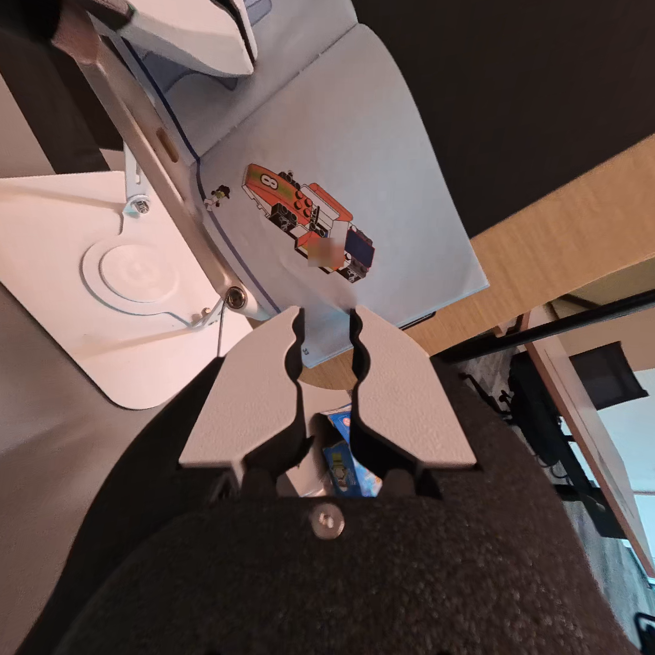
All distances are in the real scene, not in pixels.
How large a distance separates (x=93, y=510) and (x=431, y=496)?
0.227 feet

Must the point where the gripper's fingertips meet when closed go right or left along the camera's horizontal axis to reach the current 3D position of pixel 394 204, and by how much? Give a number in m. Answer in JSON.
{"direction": "right", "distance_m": 0.031}

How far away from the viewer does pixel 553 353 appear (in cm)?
141.0

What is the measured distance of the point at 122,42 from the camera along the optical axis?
4.80 inches

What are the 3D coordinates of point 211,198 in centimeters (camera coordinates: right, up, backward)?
(-5.8, 6.5, -13.8)

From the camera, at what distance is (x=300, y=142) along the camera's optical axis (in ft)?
0.416

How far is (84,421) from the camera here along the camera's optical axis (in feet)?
0.698

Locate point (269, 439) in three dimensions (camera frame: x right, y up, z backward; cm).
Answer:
(-1.4, -2.7, -6.7)

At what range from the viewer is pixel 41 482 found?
188 mm

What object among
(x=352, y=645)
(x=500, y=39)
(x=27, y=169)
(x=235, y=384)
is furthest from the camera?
(x=27, y=169)

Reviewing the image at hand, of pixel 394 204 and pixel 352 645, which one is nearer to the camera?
pixel 352 645

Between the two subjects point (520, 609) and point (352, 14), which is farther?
point (352, 14)

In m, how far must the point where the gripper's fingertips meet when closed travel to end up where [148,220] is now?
0.269

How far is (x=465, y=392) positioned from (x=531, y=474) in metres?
0.025

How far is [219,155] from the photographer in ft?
0.444

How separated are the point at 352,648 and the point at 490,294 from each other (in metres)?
0.130

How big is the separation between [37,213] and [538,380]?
1660 mm

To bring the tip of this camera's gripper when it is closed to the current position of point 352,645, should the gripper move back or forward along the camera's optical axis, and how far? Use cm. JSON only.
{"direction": "back", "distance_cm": 10.7}

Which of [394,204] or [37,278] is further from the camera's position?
[37,278]

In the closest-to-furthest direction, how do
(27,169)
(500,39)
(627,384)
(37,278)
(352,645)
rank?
(352,645) → (500,39) → (37,278) → (27,169) → (627,384)

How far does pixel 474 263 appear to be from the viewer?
0.126 m

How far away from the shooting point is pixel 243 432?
0.069 meters

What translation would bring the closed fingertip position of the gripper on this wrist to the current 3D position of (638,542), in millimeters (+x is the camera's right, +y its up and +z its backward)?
(1344, -937, -1045)

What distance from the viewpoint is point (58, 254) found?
0.237 meters

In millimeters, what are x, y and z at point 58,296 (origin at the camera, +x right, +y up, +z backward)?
(-222, 26, -226)

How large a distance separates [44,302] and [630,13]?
0.366m

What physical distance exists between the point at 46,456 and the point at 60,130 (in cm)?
31.1
